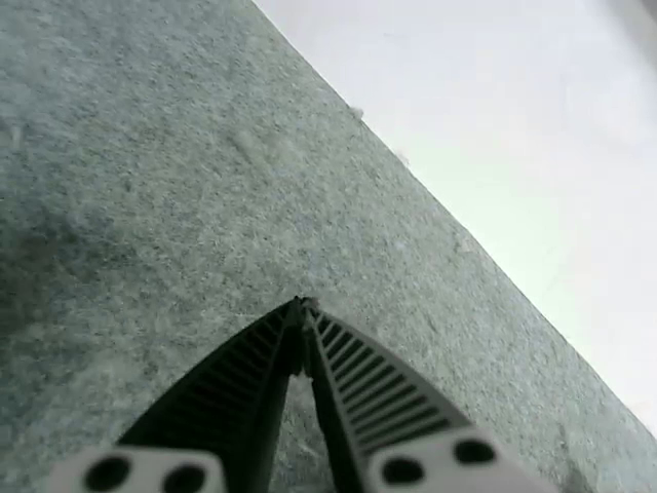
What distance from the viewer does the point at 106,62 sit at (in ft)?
0.84

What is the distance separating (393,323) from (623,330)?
1.064ft

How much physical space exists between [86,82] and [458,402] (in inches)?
11.83

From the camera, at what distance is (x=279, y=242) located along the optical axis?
27.9 cm

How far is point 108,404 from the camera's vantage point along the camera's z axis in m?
0.17

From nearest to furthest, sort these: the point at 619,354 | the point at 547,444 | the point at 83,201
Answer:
the point at 83,201
the point at 547,444
the point at 619,354

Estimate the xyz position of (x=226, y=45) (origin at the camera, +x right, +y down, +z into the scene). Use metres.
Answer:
(-0.076, -0.150, 0.345)

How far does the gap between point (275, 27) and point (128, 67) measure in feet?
0.61

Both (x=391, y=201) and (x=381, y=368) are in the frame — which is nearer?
(x=381, y=368)

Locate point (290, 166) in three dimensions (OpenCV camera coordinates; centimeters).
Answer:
(-2.8, -5.7, 32.5)

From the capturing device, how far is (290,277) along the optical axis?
0.27m

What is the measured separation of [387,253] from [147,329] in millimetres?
202

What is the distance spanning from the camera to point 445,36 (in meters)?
0.39

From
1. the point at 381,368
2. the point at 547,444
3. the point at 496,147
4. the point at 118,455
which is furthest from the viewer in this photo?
the point at 496,147

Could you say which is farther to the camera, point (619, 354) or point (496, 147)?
point (619, 354)

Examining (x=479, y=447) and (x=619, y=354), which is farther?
(x=619, y=354)

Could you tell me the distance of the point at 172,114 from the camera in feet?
0.89

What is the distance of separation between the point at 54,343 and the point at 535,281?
0.45m

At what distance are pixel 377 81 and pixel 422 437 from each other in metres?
0.39

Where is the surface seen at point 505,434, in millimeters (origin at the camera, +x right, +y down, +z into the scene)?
(130, 138, 344)

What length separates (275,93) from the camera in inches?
14.12

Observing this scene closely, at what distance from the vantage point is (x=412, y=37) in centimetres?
39.5

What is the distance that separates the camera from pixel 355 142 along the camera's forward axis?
40.9 cm
